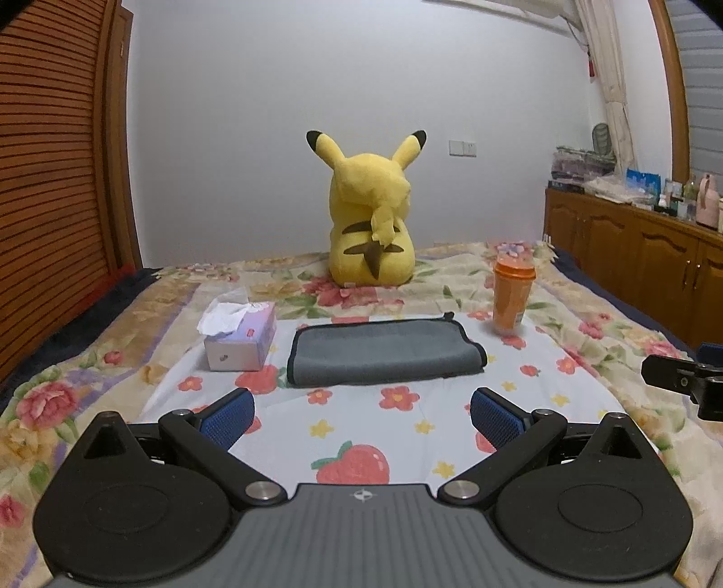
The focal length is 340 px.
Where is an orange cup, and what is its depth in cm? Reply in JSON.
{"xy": [515, 274], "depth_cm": 56.2}
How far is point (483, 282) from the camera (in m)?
0.922
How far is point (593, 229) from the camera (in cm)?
147.9
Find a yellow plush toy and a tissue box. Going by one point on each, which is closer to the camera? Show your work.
Yellow plush toy: at (373, 249), depth ≈ 83.8 cm
Tissue box: at (242, 350), depth ≈ 50.0 cm
Depths: 50.0 < 83.8
Answer: tissue box
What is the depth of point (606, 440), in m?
0.069
